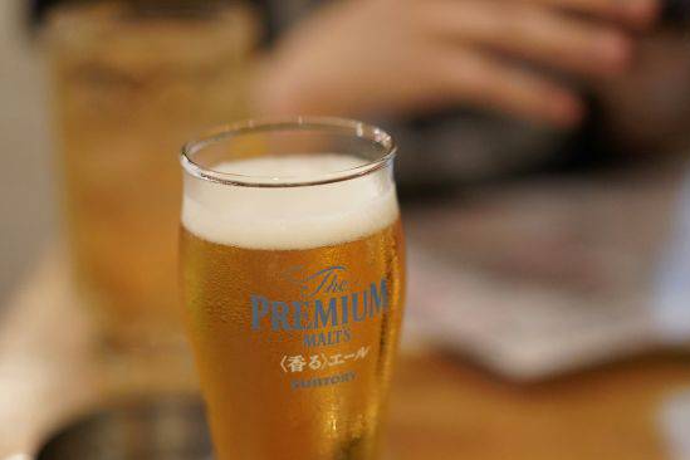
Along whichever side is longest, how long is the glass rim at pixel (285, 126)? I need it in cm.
Around 7 cm, longest side.
